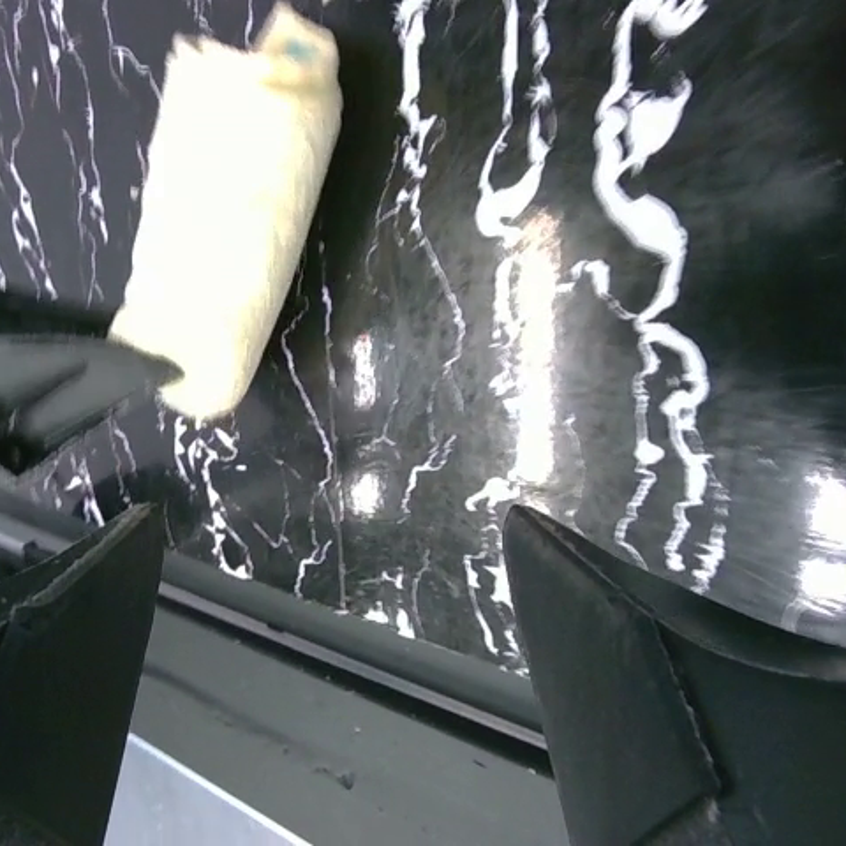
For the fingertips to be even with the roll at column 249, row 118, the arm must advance 131 mm.
